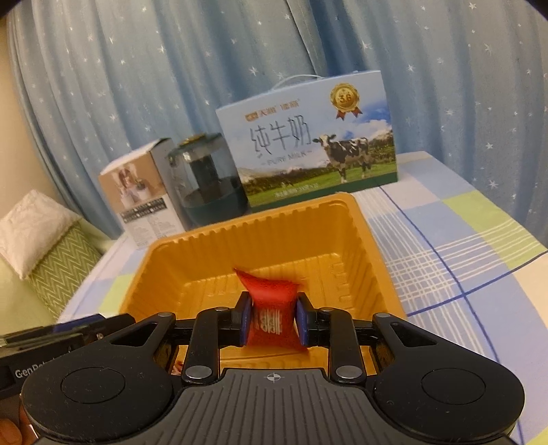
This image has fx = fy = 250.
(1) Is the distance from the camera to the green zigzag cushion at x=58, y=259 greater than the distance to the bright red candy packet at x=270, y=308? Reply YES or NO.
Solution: YES.
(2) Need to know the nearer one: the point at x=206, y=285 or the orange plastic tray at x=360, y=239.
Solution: The orange plastic tray at x=360, y=239.
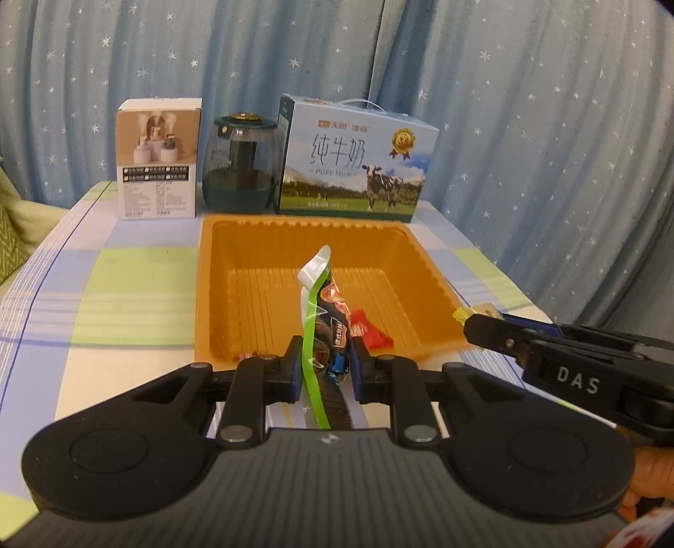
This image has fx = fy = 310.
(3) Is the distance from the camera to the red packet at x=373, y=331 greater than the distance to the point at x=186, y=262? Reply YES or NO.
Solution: NO.
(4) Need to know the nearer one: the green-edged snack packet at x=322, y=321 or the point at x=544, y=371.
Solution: The point at x=544, y=371.
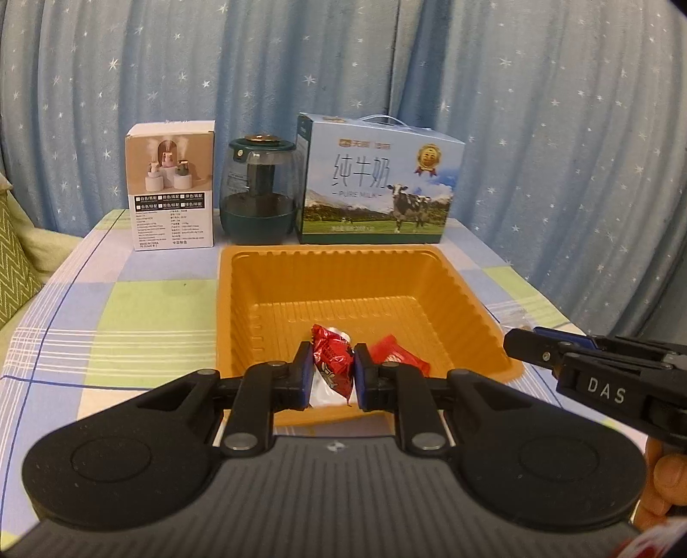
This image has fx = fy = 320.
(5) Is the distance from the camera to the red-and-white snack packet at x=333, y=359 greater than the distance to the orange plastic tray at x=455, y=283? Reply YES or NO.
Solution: NO.
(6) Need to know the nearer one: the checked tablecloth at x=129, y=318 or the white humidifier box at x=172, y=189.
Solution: The checked tablecloth.
